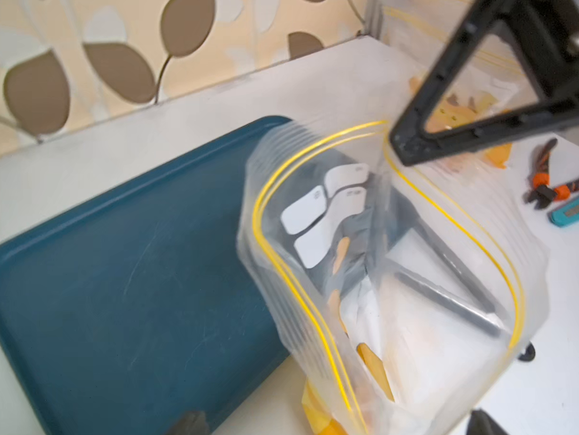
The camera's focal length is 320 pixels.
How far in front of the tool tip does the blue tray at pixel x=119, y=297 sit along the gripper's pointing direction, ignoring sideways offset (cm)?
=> 17.4
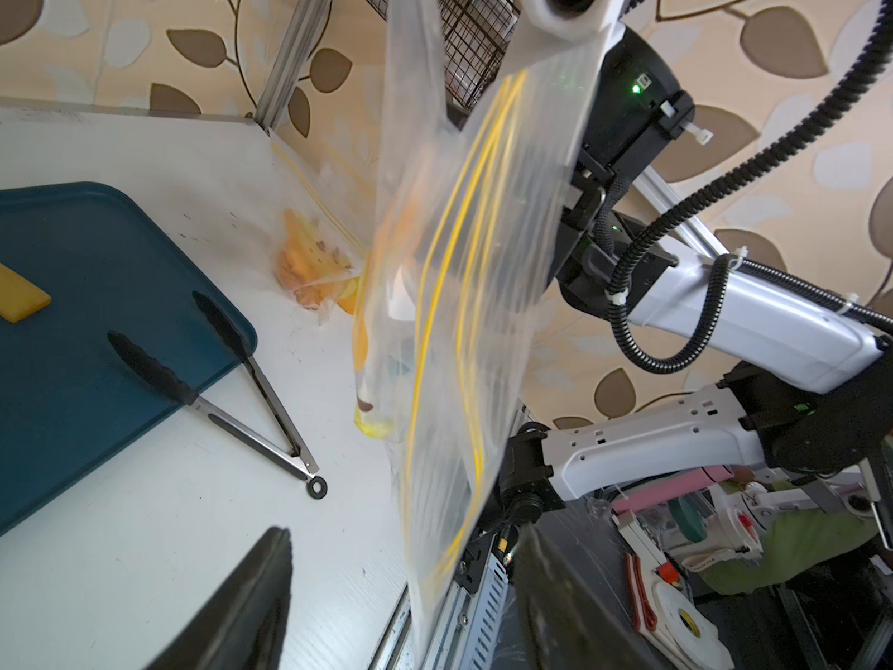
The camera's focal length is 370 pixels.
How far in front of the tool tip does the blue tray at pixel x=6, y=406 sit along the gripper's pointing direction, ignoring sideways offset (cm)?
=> 17.2
